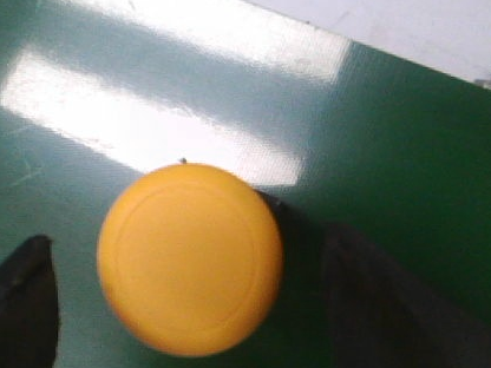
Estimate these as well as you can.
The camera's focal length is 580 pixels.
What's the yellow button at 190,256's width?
1.6 in

